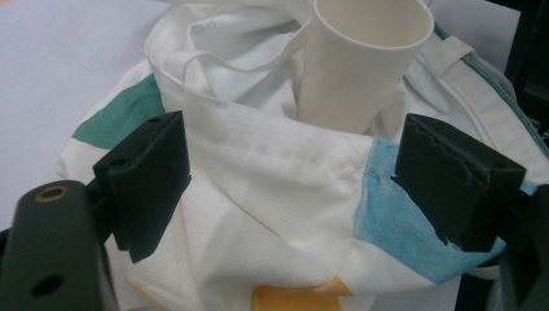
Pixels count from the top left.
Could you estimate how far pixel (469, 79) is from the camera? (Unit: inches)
around 10.0 inches
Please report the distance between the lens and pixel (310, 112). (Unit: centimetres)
around 21.1 centimetres
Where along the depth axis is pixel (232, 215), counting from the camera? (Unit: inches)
around 5.9 inches
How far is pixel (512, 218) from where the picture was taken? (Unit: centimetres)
around 6.6 centimetres
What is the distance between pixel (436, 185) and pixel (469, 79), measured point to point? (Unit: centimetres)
around 22.8 centimetres
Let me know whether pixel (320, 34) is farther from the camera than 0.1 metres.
yes
